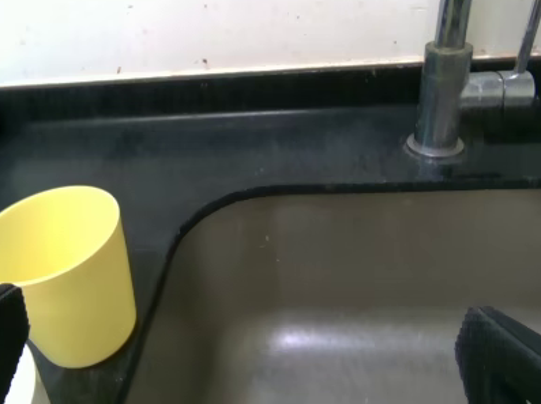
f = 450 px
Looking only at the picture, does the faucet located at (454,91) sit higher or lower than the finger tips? higher
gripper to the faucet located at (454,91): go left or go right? right
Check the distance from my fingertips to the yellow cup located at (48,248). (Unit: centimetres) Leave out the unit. 20.2
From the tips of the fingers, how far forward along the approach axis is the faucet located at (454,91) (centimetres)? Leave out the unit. 27.3
